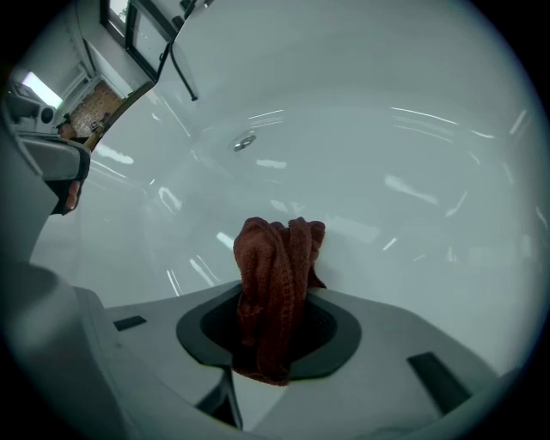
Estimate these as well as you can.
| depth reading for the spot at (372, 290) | 9.6 centimeters |
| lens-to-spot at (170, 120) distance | 46.1 centimeters |
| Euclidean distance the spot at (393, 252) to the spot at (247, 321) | 14.0 centimeters |
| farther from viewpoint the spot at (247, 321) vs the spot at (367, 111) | the spot at (367, 111) |
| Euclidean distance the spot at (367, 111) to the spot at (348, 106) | 3.7 centimeters |
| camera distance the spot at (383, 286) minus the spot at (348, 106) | -8.5 centimeters |
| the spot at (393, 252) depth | 9.7 centimeters |
